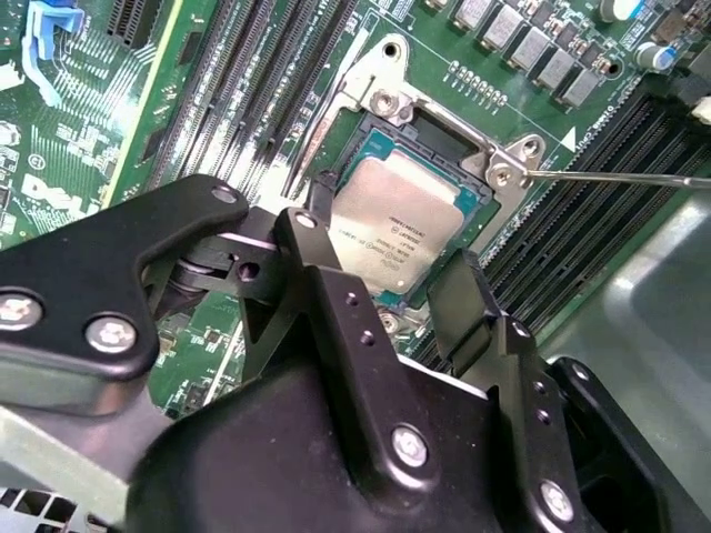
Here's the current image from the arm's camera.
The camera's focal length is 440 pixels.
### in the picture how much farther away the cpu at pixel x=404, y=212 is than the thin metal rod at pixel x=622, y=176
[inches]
1.4

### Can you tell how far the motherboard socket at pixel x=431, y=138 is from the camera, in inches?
5.6

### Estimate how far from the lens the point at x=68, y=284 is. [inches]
2.6

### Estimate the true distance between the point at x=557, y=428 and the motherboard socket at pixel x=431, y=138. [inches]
3.7

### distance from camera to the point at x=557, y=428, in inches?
3.5

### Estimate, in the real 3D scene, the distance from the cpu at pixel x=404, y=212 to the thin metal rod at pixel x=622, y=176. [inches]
2.6

